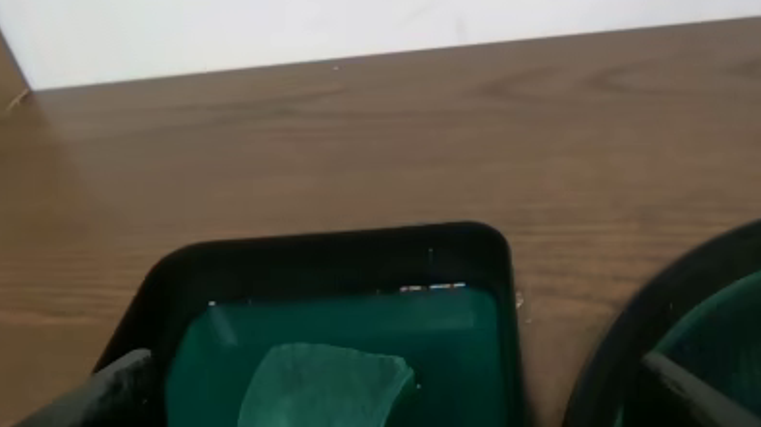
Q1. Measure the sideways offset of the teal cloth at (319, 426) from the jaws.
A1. left by 3.0 centimeters

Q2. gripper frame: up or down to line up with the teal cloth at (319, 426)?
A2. down

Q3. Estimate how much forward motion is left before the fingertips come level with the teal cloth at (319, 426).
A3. 10.6 centimeters

